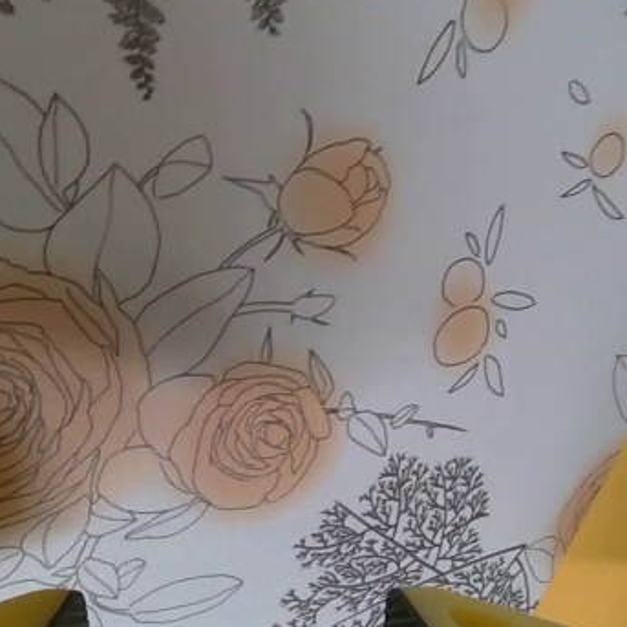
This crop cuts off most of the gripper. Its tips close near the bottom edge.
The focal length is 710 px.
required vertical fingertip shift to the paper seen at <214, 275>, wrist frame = Up by 3.8 centimeters.
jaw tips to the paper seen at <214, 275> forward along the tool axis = 2.8 centimeters.
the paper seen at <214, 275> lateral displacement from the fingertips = Left by 0.3 centimeters.
